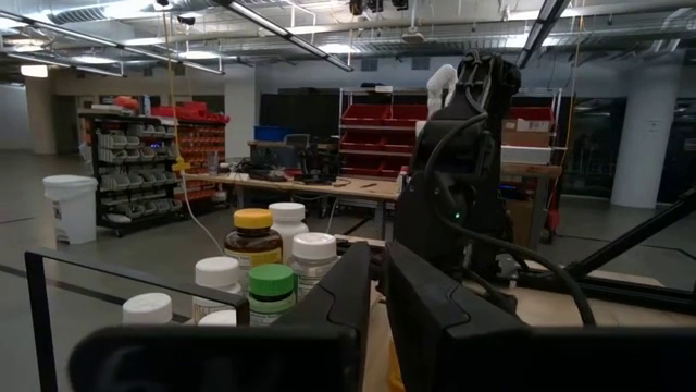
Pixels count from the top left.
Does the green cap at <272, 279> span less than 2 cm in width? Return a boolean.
False

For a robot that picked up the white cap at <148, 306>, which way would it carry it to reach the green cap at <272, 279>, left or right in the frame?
Right.

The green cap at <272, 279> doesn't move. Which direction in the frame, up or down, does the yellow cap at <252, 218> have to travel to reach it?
Down.

